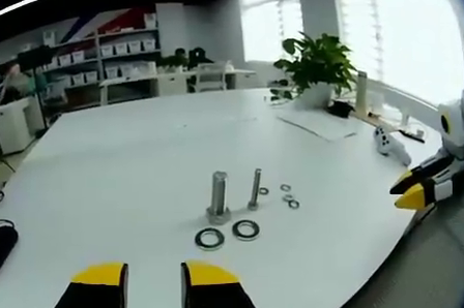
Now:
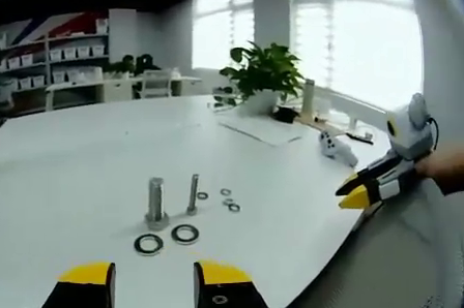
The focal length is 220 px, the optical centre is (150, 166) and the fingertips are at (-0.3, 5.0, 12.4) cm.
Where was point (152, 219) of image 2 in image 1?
[214, 213]
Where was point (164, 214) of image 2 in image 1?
[226, 208]
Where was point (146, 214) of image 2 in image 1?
[208, 208]
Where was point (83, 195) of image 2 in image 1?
[142, 188]
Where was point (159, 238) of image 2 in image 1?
[220, 233]
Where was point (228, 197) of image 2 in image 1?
[288, 193]
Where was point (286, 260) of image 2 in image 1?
[341, 260]
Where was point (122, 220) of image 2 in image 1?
[183, 214]
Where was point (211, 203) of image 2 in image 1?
[271, 198]
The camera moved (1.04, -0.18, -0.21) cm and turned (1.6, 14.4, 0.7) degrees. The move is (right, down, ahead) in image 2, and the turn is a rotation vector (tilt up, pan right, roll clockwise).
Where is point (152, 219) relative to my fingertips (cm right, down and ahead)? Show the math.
In image 1: (214, 213)
Lens distortion: small
Without the rotation = (214, 213) rotated by (-1.6, -14.4, -0.7) degrees = (158, 217)
Parallax in x = 158 - 152 = 6 px, too small to triangulate
Estimated depth: about 28.1 cm
Right of the camera = (x - centre x) * depth / focal length = (152 - 150) * 28.1 / 220 = 0.3 cm
Down from the camera = (y - centre y) * depth / focal length = (219 - 166) * 28.1 / 220 = 6.8 cm
From the fingertips = (right, down, depth) - fingertips = (0.3, 6.8, 28.1) - (-0.3, 5.0, 12.4) = (0.6, 1.8, 15.7) cm
Would the fingertips close on that exact spot? no
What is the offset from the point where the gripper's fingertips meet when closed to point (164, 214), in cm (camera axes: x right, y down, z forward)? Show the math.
In image 1: (226, 208)
Lens distortion: small
Without the rotation = (226, 208) rotated by (-1.6, -14.4, -0.7) degrees = (169, 212)
Parallax in x = 169 - 164 = 5 px, too small to triangulate
Estimated depth: about 29.3 cm
Right of the camera = (x - centre x) * depth / focal length = (164 - 150) * 29.3 / 220 = 1.9 cm
Down from the camera = (y - centre y) * depth / focal length = (214 - 166) * 29.3 / 220 = 6.4 cm
From the fingertips = (right, down, depth) - fingertips = (1.9, 6.4, 29.3) - (-0.3, 5.0, 12.4) = (2.2, 1.4, 16.9) cm
Would the fingertips close on that exact spot? no
